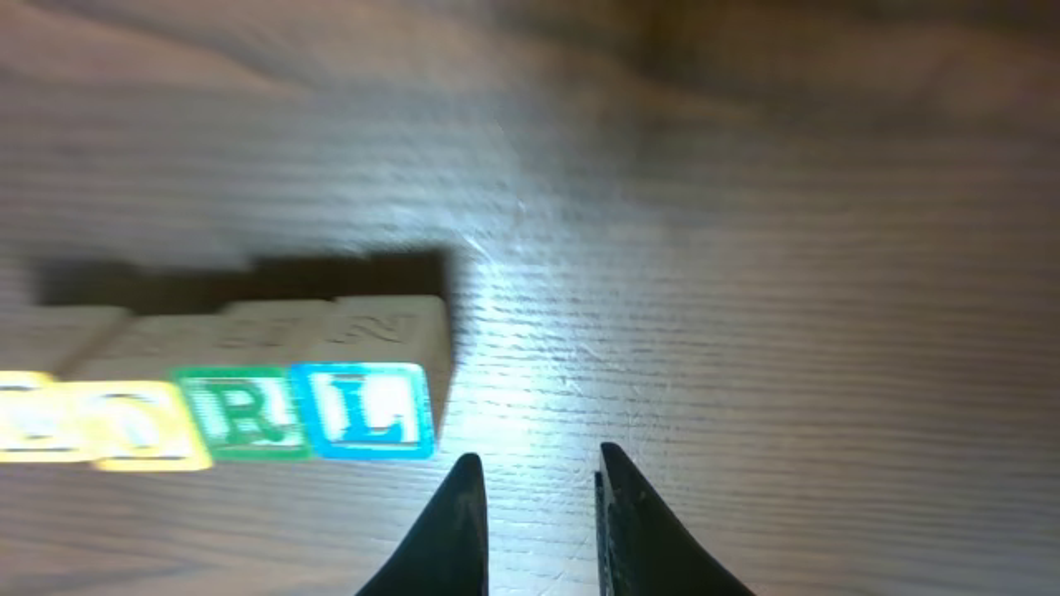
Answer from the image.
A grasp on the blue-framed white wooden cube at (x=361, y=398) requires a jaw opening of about 3 cm.
